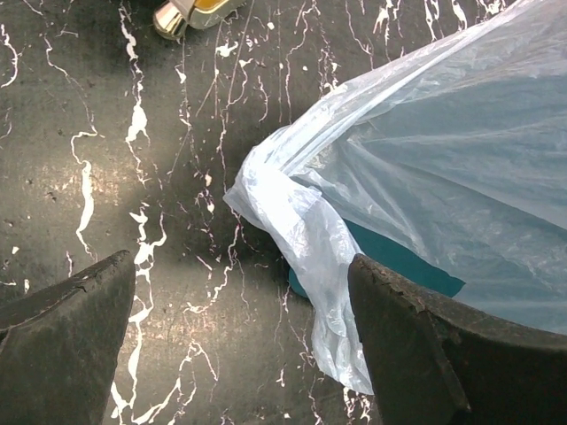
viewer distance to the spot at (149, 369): 27.2 cm
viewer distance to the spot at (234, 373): 31.1 cm
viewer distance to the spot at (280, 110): 34.5 cm
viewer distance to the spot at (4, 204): 22.5 cm
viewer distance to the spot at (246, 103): 32.6 cm
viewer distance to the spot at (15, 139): 22.9 cm
